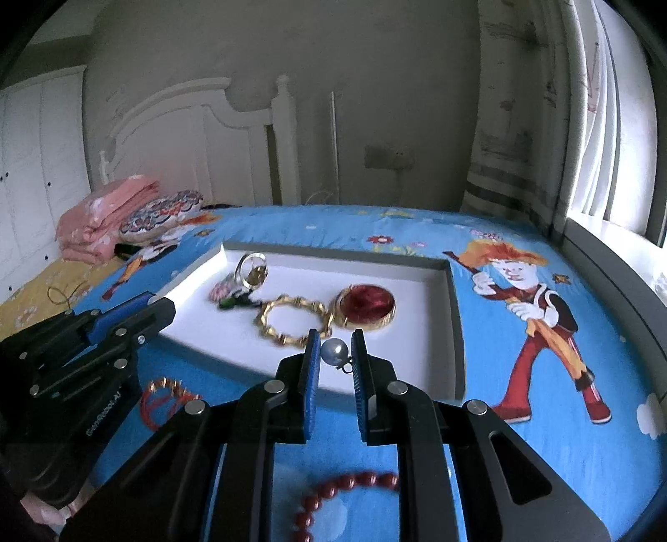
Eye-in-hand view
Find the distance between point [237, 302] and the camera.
255 mm
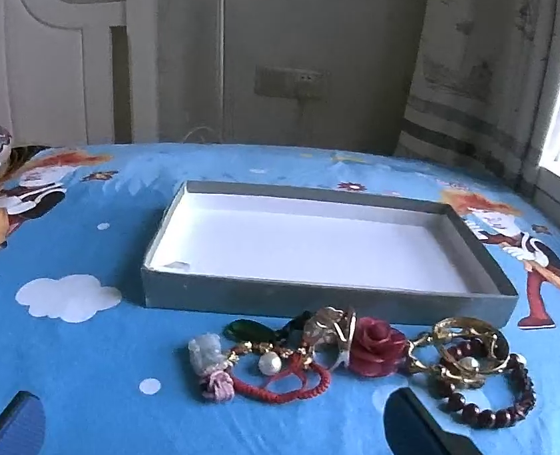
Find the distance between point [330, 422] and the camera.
212 mm
